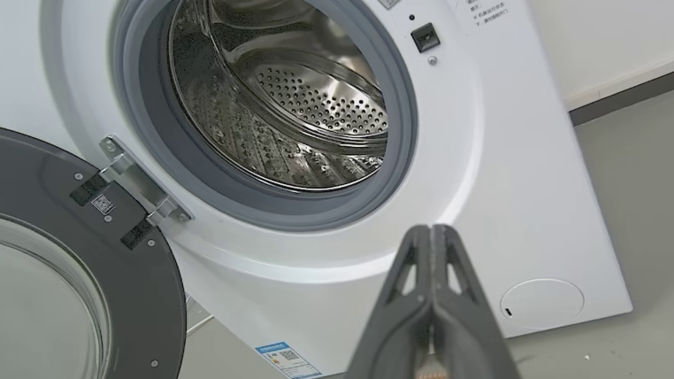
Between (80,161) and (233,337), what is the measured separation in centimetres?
71.1

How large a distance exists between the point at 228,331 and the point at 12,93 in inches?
31.13

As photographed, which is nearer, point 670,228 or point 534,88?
point 534,88

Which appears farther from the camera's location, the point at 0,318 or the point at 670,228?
the point at 670,228

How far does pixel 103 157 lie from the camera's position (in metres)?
0.616

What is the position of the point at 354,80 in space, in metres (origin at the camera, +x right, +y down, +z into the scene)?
(0.034, -0.211, 0.870)

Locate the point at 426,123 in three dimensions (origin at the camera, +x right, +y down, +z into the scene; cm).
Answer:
(9.6, -7.2, 47.1)

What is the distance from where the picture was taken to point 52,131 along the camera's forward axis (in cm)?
58.9

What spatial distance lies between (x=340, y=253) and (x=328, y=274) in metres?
0.042

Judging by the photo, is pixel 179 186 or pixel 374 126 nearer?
pixel 179 186

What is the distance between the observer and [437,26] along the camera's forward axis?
0.408 metres

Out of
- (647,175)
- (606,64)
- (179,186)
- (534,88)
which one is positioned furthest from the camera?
(606,64)

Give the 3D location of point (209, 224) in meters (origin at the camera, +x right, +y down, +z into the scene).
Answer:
(-0.174, 0.050, 0.650)

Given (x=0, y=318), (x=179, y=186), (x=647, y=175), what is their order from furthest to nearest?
(x=647, y=175) → (x=179, y=186) → (x=0, y=318)

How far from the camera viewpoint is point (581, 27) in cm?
86.8

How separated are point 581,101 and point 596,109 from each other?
46mm

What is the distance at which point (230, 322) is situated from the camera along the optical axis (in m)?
0.747

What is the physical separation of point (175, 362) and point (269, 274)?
0.161m

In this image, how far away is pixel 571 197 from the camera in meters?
0.452

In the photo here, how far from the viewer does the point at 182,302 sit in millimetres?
620

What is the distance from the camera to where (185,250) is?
672 millimetres

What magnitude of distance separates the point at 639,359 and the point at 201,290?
2.115ft

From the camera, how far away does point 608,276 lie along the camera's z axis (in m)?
0.507
